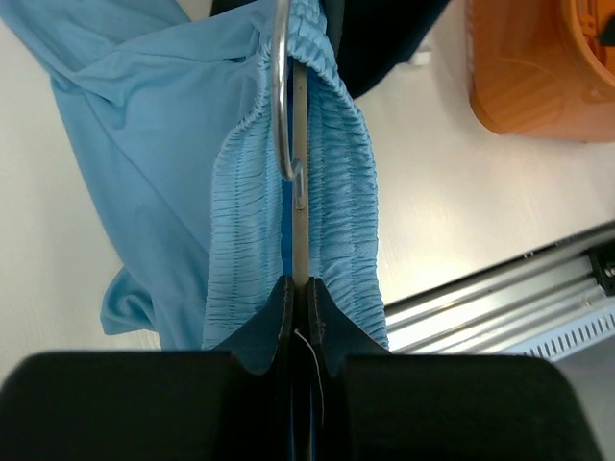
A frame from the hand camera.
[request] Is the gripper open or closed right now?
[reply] The gripper is closed, with its fingers pinched together.
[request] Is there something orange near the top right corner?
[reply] Yes, there is.
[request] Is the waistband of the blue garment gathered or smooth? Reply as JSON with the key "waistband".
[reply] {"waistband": "gathered"}
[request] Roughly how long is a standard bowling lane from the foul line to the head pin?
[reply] About 18 metres (60 feet)
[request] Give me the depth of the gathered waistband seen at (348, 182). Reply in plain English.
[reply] About 16.5 centimetres.
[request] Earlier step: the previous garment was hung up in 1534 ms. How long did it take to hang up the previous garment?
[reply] Hanging up the previous garment took 1534 ms.
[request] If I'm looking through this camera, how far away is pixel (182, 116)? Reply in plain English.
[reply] Around 38.5 centimetres.
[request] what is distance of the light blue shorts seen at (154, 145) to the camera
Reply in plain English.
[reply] Around 38.0 centimetres.
